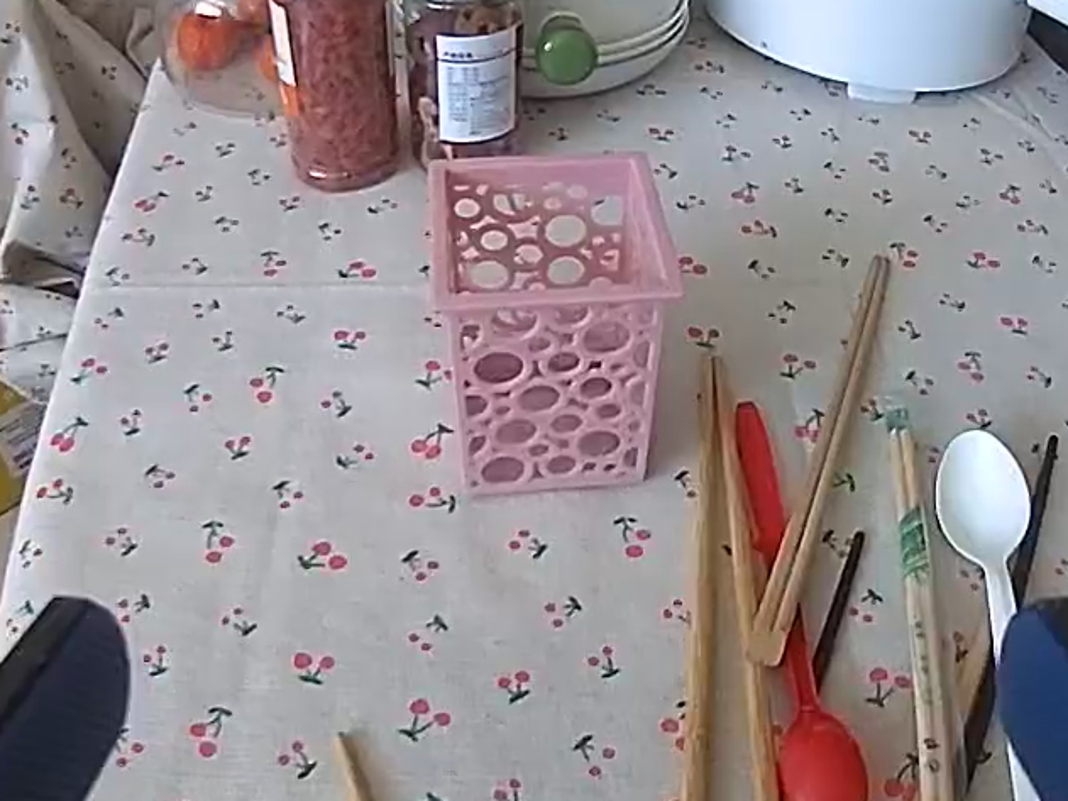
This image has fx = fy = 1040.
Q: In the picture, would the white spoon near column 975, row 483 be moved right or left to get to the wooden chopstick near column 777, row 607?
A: left
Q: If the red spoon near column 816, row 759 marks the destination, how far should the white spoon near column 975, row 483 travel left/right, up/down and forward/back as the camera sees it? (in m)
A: left: 0.081 metres, down: 0.068 metres and back: 0.085 metres
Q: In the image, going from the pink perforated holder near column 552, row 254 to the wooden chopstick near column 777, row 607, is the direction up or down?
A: down
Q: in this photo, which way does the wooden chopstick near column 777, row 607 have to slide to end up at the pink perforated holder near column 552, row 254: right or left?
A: left
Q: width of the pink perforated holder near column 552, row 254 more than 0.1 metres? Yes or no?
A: no
